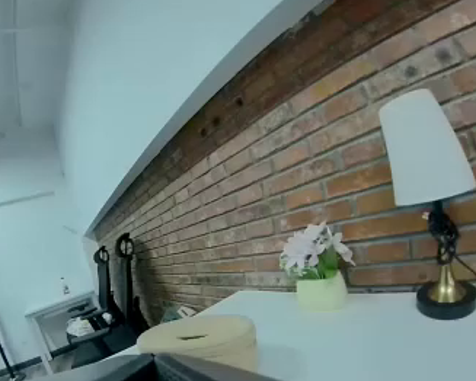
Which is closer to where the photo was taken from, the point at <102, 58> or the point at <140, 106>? The point at <140, 106>, it seems.
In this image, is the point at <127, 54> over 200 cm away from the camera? No
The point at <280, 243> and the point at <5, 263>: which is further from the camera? The point at <5, 263> is further.
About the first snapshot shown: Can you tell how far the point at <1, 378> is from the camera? It's roughly 86.1 cm from the lens.
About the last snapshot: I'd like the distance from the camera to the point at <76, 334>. Roughly 122.6 cm from the viewpoint.
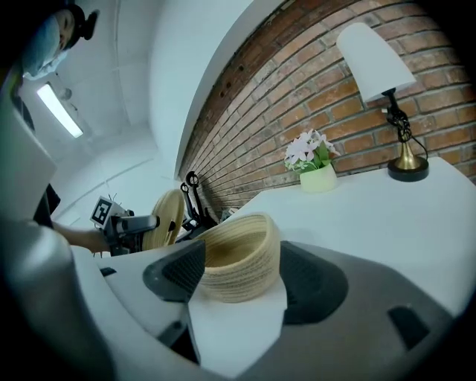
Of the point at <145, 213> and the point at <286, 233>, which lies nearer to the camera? The point at <286, 233>.
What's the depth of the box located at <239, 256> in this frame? 23.5 cm.
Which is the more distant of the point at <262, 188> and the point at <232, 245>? Looks like the point at <262, 188>.
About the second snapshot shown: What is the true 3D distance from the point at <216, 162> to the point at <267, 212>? Roughly 69.9 cm.
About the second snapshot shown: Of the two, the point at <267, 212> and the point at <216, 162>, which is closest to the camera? The point at <267, 212> is in front.
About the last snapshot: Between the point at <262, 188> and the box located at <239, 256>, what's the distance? My estimate is 49.9 cm.
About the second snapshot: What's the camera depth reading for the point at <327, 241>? Estimated at 17.3 cm.
